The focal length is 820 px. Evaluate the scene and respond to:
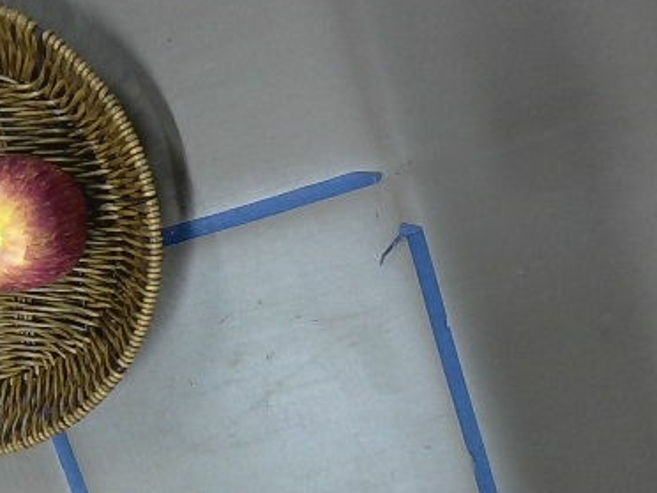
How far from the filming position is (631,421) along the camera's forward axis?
1.471ft

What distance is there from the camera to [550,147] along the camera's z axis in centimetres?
43.6

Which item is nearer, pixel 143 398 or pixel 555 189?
pixel 555 189

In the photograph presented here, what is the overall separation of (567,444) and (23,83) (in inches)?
14.19

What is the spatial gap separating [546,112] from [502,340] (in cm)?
12.6

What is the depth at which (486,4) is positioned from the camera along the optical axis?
43.1 centimetres

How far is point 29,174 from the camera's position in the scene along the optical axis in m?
0.41

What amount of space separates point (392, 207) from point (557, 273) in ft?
0.32

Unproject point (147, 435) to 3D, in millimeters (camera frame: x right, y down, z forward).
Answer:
(-106, 111, 479)

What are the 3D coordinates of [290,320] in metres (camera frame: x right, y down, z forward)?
(-0.021, 0.042, 0.462)

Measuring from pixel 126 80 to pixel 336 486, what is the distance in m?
0.26

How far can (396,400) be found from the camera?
1.513 ft

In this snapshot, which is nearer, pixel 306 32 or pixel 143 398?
pixel 306 32

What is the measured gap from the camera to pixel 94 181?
460mm

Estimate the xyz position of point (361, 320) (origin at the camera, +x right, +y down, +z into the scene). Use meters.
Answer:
(0.018, 0.042, 0.458)

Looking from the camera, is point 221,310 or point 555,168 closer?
point 555,168

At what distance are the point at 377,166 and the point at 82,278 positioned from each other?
0.18 metres

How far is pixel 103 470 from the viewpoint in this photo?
19.09 inches

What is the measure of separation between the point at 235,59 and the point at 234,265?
112 mm

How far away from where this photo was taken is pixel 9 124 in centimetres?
46.5

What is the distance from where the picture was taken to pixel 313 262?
45.7 centimetres
